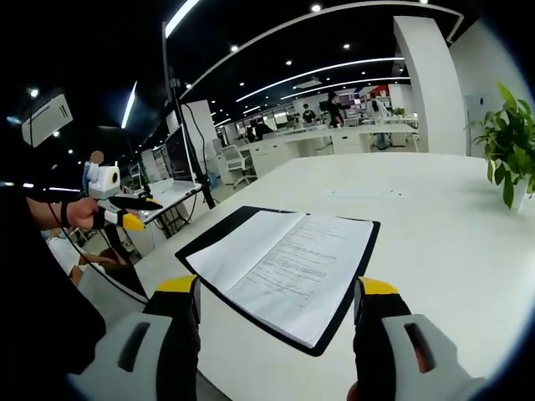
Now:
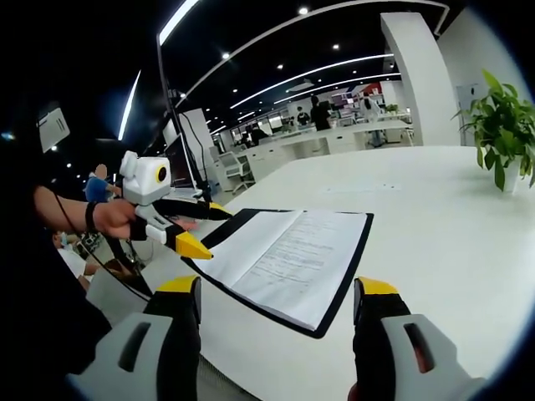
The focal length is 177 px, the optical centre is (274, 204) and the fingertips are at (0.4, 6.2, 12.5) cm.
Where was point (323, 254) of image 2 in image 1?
[325, 264]
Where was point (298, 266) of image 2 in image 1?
[298, 275]
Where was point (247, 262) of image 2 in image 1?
[244, 267]
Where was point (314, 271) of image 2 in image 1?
[315, 282]
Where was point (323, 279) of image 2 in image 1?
[325, 292]
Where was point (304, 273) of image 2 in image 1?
[305, 284]
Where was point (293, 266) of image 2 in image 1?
[293, 276]
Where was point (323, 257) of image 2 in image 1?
[325, 268]
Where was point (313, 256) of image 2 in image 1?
[314, 266]
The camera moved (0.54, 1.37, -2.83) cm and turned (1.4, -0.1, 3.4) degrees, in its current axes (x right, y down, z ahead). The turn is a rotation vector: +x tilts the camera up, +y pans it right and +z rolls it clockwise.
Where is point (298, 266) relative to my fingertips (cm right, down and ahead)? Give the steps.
Same point in image 1: (298, 275)
Lens distortion: too large to triangulate
Depth by eye ~ 32.0 cm
Right of the camera ~ 4.5 cm
Down from the camera ~ 11.7 cm
Offset = (right, down, depth) - fingertips = (4.5, 11.7, 32.0) - (0.4, 6.2, 12.5) = (4.1, 5.5, 19.5) cm
Between the fingers? no
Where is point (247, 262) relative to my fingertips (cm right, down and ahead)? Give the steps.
Same point in image 1: (244, 267)
Lens distortion: small
With the camera's turn undone = (244, 267) rotated by (-1.4, 0.1, -3.4) degrees = (248, 274)
Disparity in y = 274 - 262 = 12 px
Pixels from centre = 274 - 204 = 70 px
Depth = (focal length * move down - pixels from centre * move ahead) / disparity = (177 * 1.37 - 70 * (-2.83)) / 12 = (242.49 - (-198.1)) / 12 = 440.59 / 12 = 36.7 cm
Right of the camera ~ -5.8 cm
Down from the camera ~ 12.7 cm
Offset = (right, down, depth) - fingertips = (-5.8, 12.7, 36.7) - (0.4, 6.2, 12.5) = (-6.2, 6.5, 24.2) cm
Between the fingers? no
